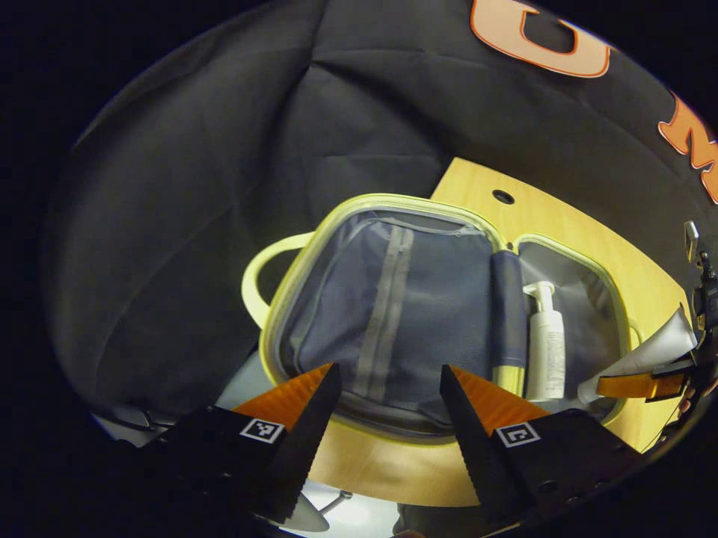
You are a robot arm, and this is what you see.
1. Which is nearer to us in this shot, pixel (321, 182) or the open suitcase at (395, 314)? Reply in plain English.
The open suitcase at (395, 314).
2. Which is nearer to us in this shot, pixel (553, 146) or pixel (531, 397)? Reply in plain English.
Pixel (531, 397).
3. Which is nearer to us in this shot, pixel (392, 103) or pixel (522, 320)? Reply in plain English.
Pixel (522, 320).
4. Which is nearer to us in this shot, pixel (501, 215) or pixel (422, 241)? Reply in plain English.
Pixel (422, 241).
